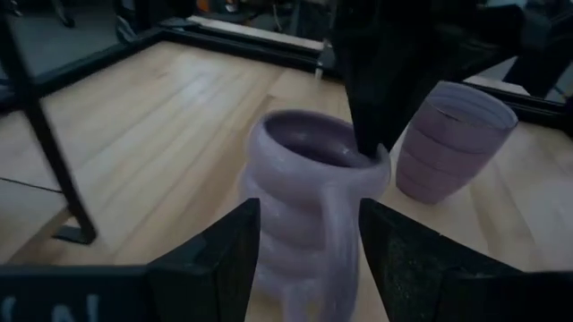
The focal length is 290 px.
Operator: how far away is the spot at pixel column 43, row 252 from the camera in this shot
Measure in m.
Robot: 0.210 m
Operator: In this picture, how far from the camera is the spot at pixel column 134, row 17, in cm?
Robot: 273.6 cm
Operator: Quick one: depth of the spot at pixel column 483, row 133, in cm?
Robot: 23.2 cm
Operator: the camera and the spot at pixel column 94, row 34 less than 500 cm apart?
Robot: yes
